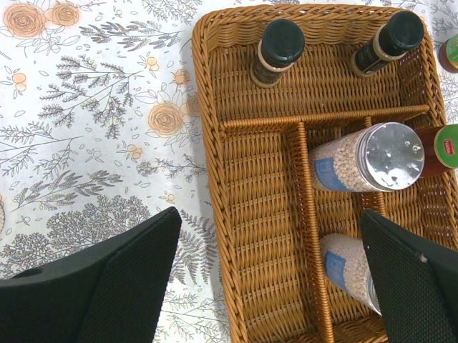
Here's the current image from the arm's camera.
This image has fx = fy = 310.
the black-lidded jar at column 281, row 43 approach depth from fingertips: 19.3cm
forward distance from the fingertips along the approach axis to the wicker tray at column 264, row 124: 17.3cm
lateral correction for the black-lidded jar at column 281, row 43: 0.7cm to the right
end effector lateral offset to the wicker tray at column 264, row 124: 1.0cm to the left
